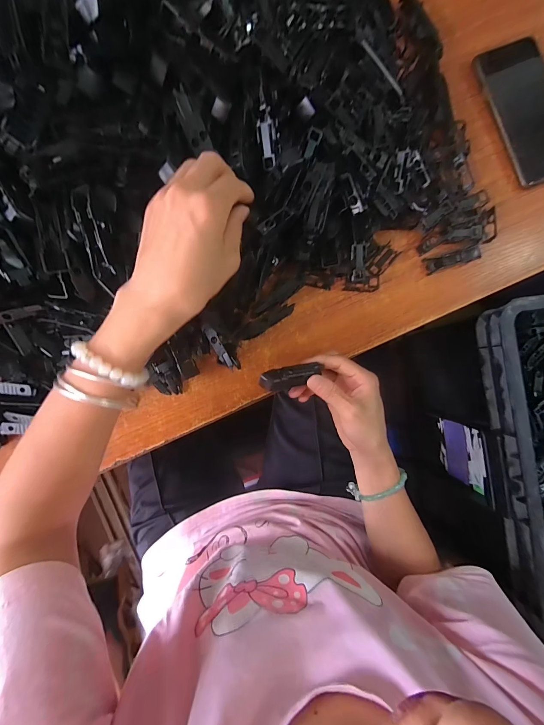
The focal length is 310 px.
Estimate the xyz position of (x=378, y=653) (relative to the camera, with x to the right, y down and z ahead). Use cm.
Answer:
(7.3, 19.8, 21.2)

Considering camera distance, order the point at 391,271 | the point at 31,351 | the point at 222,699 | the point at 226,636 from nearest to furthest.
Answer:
the point at 222,699
the point at 226,636
the point at 31,351
the point at 391,271

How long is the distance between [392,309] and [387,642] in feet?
0.994

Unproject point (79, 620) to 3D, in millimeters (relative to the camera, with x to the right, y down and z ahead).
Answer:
(-125, 167, 202)

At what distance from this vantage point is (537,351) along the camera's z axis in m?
0.630

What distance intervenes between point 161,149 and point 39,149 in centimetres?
9.0

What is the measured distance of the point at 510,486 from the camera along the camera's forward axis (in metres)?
0.368

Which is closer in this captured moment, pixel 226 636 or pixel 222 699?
pixel 222 699

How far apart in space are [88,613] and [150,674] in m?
0.066

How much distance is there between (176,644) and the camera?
0.825 ft

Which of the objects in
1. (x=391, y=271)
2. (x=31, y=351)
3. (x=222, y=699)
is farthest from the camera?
(x=391, y=271)

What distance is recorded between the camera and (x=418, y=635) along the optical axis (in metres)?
0.240

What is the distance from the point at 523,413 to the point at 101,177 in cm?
47.8

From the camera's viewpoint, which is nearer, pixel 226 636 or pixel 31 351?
pixel 226 636

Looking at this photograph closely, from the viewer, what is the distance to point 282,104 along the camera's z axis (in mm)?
294

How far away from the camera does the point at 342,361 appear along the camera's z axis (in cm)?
32.2

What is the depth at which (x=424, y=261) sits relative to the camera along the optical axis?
36.0 cm

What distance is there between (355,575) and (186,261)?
0.318 meters

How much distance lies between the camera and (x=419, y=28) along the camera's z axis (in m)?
0.364

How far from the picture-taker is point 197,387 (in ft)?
1.148

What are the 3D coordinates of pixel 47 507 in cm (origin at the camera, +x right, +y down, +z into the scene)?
(-15.8, 10.2, 21.9)

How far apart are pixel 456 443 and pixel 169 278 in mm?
489

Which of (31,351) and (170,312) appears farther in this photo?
(31,351)
